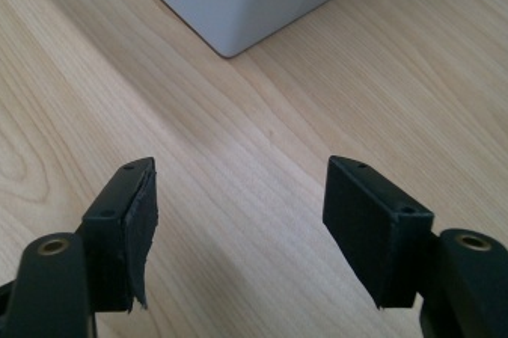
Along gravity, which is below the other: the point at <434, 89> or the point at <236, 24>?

The point at <434, 89>.

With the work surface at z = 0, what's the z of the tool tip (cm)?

4.1 centimetres.

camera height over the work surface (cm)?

14.3 centimetres.

